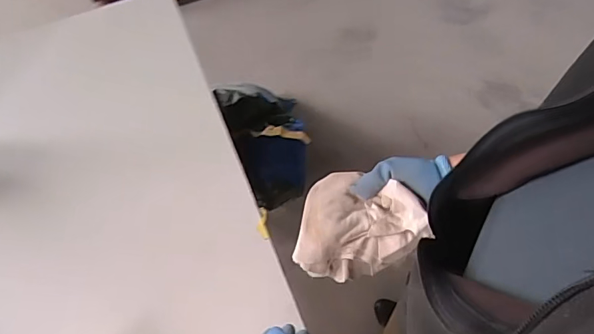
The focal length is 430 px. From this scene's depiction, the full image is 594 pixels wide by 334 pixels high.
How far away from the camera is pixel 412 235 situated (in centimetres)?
51.8

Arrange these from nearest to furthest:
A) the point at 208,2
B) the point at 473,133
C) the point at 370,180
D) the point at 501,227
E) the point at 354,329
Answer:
1. the point at 501,227
2. the point at 370,180
3. the point at 354,329
4. the point at 473,133
5. the point at 208,2

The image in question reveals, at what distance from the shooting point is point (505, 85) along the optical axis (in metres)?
1.847

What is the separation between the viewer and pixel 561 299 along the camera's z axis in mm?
174

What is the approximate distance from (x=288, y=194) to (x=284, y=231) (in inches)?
11.06

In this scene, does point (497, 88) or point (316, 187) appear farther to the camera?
point (497, 88)

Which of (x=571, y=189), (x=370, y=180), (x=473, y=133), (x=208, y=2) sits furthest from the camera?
(x=208, y=2)

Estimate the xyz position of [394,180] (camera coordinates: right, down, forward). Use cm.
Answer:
(11.7, 1.6, 51.6)

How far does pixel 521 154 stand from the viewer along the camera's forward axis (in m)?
0.294

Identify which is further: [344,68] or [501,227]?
[344,68]

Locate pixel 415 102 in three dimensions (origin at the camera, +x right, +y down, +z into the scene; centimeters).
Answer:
(50.0, -27.2, 182.5)

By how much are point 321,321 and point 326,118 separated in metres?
0.806

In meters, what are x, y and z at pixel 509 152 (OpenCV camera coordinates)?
(0.146, -0.010, 0.296)

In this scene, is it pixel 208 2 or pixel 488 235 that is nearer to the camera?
pixel 488 235

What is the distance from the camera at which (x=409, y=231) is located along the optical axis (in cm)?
51.9

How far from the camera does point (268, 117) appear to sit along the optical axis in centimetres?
118.3

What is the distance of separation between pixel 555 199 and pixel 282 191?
980 millimetres

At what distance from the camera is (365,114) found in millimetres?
1826

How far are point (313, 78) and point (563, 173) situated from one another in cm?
159.5

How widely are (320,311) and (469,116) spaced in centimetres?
100.4

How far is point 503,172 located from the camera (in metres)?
0.311

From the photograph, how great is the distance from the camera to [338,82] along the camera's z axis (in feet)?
6.066

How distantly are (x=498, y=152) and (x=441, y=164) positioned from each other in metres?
0.225
